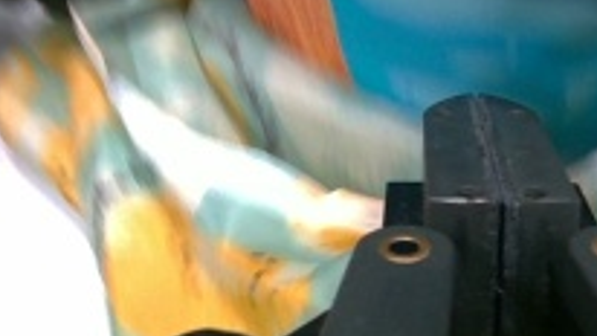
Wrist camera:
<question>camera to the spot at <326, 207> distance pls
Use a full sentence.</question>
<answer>The spot at <326, 207> has a depth from the camera of 5.7 in.</answer>
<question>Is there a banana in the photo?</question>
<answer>No, there is no banana in view.</answer>
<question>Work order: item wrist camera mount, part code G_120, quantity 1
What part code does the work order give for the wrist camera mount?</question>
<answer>G_120</answer>
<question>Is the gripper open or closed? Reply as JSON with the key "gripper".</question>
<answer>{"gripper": "closed"}</answer>
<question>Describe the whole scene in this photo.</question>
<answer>A blurry close-up shows crumpled material with a yellow, white and grey-green pattern across the left and middle. Behind it are a bright blue surface and a strip of orange-brown, with a plain white area at the lower left. A dark gripper is at the right side of the view.</answer>
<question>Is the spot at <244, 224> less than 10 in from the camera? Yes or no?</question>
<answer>yes</answer>
